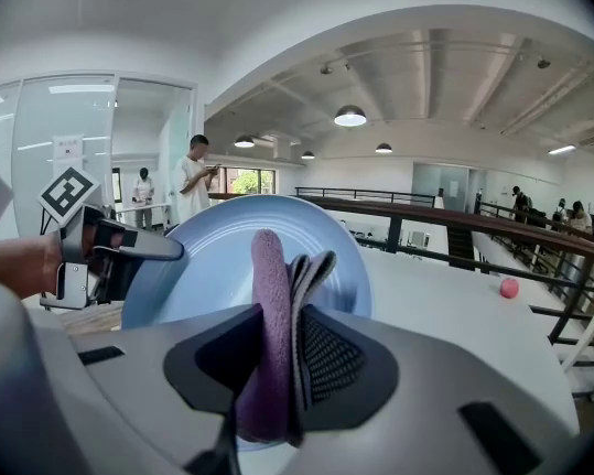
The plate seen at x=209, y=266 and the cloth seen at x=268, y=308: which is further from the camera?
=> I'd go with the plate.
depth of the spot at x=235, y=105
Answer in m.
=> Around 3.623 meters.
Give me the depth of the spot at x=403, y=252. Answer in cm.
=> Approximately 84.5 centimeters.
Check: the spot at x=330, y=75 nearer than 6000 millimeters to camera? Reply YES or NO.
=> YES.
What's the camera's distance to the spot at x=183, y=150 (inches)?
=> Its depth is about 67.6 inches.
